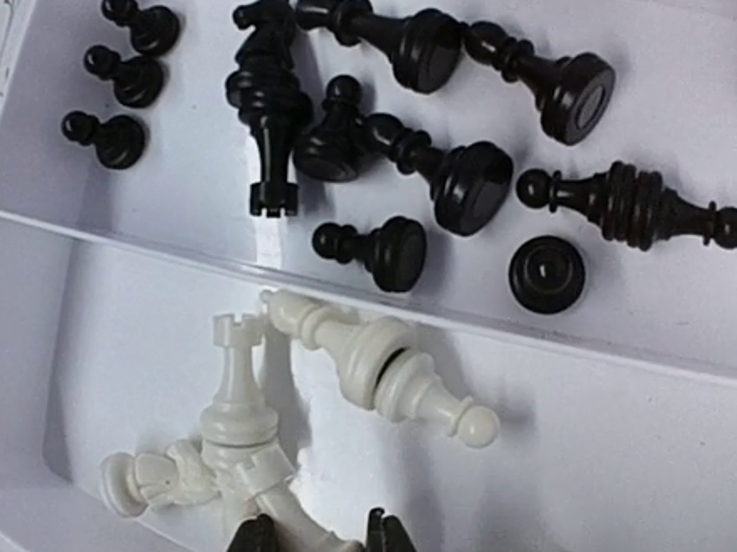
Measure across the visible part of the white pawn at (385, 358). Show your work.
Actual size ≈ 1.9 cm
Opposite edges: (346, 398), (414, 330)
Size in the image = √((414 − 346)² + (398 − 330)²) = 96 px
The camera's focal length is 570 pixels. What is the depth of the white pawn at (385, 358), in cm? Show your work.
Distance from the camera = focal length × actual size ÷ size in the image = 570 × 1.9 ÷ 96 = 11.3 cm
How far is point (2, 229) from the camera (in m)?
0.137
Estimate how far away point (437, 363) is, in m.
0.118
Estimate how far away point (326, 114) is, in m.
0.127
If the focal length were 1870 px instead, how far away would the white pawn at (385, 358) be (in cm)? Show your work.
Distance from the camera = focal length × actual size ÷ size in the image = 1870 × 1.9 ÷ 96 = 37.0 cm
